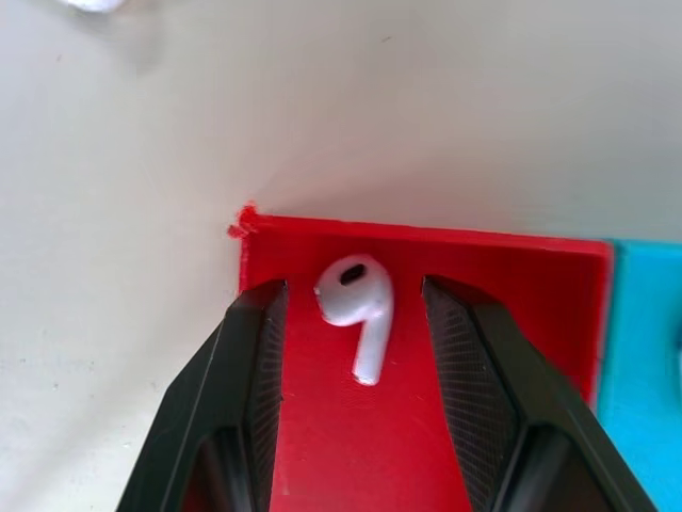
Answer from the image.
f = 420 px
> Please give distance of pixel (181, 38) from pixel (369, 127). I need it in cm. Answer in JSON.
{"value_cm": 5.7}
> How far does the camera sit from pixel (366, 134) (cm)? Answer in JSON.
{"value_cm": 11.6}
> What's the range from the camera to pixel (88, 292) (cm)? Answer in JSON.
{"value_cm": 12.4}
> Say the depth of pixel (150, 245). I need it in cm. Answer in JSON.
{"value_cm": 12.1}
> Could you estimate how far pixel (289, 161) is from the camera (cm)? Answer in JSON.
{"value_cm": 11.7}
